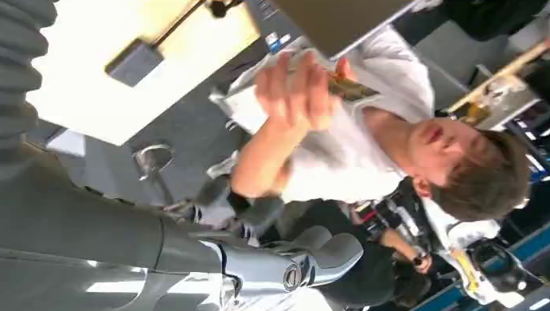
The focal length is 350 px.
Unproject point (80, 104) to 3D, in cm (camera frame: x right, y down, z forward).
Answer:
(-28.9, -7.6, 50.4)

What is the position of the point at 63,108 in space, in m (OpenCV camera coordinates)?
(-0.307, -0.068, 0.491)

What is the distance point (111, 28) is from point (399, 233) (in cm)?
187.0

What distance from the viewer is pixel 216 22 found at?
0.516 m

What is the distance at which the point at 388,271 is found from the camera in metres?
1.868

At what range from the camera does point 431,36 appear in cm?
244.8

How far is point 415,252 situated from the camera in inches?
75.58

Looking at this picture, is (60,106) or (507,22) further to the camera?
(507,22)

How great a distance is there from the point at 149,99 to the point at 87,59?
140 mm

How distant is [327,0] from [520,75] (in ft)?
9.003

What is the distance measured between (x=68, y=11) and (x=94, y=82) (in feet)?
0.400

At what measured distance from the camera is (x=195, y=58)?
55.7cm

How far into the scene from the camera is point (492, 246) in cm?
175.6

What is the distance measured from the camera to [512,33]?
231.1cm

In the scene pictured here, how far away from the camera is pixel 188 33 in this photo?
1.649 ft

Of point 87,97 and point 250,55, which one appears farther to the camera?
point 250,55

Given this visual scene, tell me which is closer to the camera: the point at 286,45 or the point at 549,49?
the point at 286,45

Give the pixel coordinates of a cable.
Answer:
(179, 21)

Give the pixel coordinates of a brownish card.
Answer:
(352, 89)
